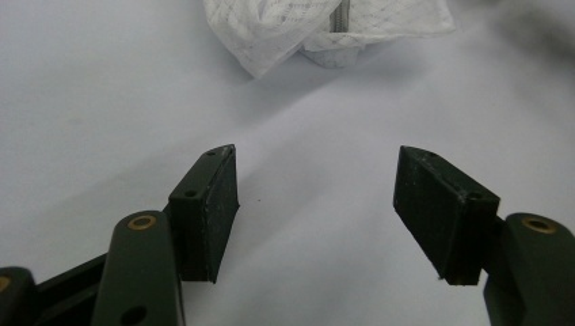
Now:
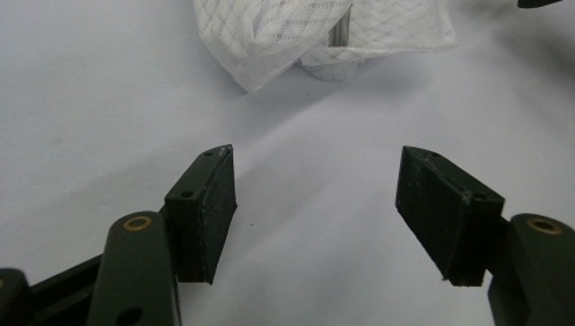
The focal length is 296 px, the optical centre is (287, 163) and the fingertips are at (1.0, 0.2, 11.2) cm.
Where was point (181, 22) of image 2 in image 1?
[189, 13]
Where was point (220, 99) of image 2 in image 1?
[227, 85]
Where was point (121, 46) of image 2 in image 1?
[133, 37]
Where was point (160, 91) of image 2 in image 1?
[170, 78]
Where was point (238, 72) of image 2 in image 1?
[244, 56]
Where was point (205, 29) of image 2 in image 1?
[213, 16]
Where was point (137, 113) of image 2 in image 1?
[148, 99]
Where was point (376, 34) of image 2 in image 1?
[375, 20]
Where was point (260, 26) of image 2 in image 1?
[265, 9]
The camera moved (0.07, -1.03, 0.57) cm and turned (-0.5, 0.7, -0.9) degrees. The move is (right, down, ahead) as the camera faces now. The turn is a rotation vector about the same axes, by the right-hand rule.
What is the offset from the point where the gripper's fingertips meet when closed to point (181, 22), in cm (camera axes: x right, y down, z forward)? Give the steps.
Same point in image 1: (189, 13)
Lens distortion: small
With the camera's turn undone = (189, 13) rotated by (0.5, -0.7, 0.9) degrees = (187, 8)
Shift in y = 8 - 22 = -14 px
Pixels from centre = 8 - 163 = -155 px
Depth = (focal length * move down - pixels from centre * move ahead) / shift = (296 * (-1.03) - (-155) * 0.57) / (-14) = (-304.88 - (-88.35)) / (-14) = -216.53 / (-14) = 15.5 cm
Right of the camera = (x - centre x) * depth / focal length = (181 - 287) * 15.5 / 296 = -5.6 cm
Down from the camera = (y - centre y) * depth / focal length = (22 - 163) * 15.5 / 296 = -7.4 cm
From the fingertips = (right, down, depth) - fingertips = (-5.6, -7.4, 15.5) - (1.0, 0.2, 11.2) = (-6.6, -7.6, 4.3) cm
Between the fingers? no
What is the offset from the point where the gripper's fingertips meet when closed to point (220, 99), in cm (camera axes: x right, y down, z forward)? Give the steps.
Same point in image 1: (227, 85)
Lens distortion: small
With the camera's turn undone = (227, 85) rotated by (0.5, -0.7, 0.9) degrees = (224, 81)
Shift in y = 81 - 99 = -18 px
Pixels from centre = 81 - 163 = -82 px
Depth = (focal length * move down - pixels from centre * move ahead) / shift = (296 * (-1.03) - (-82) * 0.57) / (-18) = (-304.88 - (-46.74)) / (-18) = -258.14 / (-18) = 14.3 cm
Right of the camera = (x - centre x) * depth / focal length = (220 - 287) * 14.3 / 296 = -3.2 cm
Down from the camera = (y - centre y) * depth / focal length = (99 - 163) * 14.3 / 296 = -3.1 cm
From the fingertips = (right, down, depth) - fingertips = (-3.2, -3.1, 14.3) - (1.0, 0.2, 11.2) = (-4.2, -3.3, 3.1) cm
Between the fingers? no
